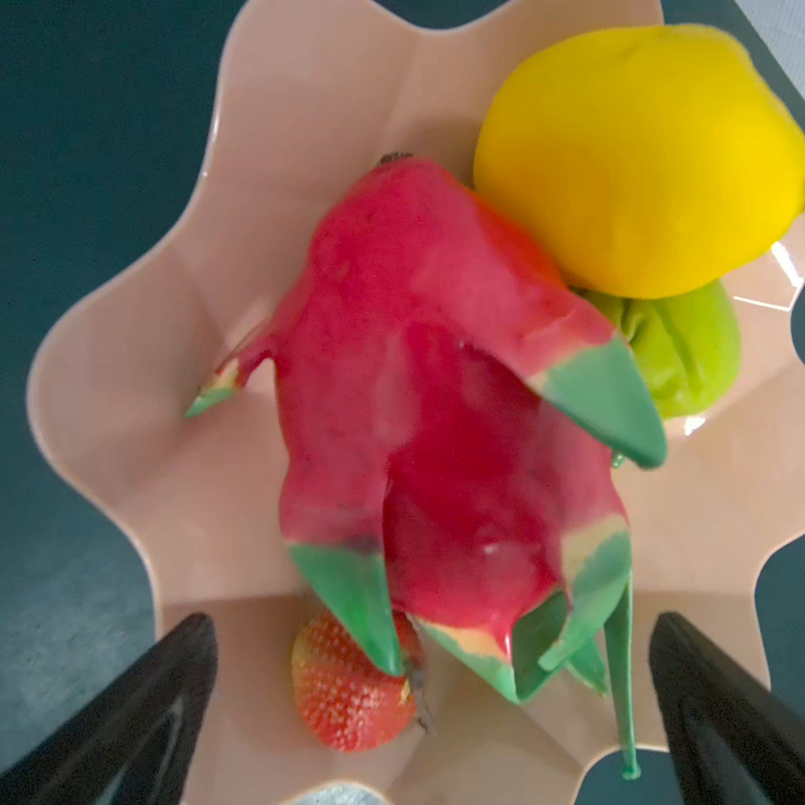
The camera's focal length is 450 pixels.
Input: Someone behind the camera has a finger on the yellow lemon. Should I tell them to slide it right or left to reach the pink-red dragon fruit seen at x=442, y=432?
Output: left
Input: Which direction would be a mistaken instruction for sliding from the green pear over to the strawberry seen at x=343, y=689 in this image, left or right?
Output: right
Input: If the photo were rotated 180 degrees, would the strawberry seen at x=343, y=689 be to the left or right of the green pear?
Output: right
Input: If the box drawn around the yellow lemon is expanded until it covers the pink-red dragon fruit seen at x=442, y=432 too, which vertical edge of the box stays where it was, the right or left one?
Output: right
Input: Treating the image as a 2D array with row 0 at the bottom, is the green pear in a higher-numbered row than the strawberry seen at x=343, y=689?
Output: yes
